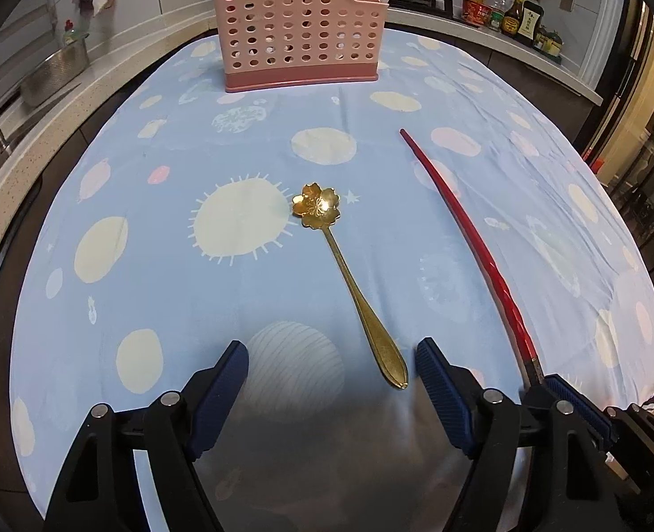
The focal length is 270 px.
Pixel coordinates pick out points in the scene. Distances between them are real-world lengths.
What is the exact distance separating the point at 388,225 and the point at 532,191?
0.500ft

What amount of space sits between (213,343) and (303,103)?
22.4cm

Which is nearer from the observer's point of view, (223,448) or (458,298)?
(223,448)

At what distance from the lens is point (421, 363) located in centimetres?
10.9

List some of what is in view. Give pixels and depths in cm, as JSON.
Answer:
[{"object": "chopstick", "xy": [473, 236], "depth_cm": 15.3}, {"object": "blue spotted tablecloth", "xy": [151, 255], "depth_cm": 14.1}, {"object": "gold spoon", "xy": [347, 282], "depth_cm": 13.7}]

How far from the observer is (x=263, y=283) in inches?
5.33

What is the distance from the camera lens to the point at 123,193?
0.549ft

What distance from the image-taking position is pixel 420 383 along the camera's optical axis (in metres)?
0.112

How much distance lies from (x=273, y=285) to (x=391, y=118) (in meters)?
0.188

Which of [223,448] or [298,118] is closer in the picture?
[223,448]

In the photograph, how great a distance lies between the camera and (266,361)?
11.6cm

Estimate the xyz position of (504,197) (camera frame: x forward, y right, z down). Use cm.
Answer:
(17.6, 13.7, -5.3)

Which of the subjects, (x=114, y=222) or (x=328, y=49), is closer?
(x=114, y=222)

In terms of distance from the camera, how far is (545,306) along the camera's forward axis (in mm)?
130

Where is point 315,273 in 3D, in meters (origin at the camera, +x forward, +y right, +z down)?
(0.139, -0.006, 0.004)

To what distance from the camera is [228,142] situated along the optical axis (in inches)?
7.67

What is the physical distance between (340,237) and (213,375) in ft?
0.318

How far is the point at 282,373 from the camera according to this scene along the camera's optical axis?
113mm
